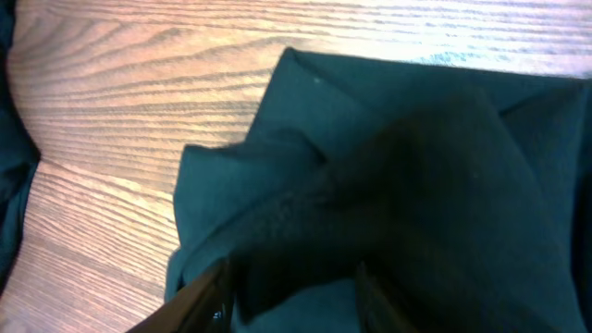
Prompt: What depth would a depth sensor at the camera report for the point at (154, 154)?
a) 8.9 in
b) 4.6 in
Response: a

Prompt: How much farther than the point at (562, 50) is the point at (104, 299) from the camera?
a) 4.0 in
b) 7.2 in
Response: a

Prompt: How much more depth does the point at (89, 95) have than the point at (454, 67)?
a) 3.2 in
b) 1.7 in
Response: a

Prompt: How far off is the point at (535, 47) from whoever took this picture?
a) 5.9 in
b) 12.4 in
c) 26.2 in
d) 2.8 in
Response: a

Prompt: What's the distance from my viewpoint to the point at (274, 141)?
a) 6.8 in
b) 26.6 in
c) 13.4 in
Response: a

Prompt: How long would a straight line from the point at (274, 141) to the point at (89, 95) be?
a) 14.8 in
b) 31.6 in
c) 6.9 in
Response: c

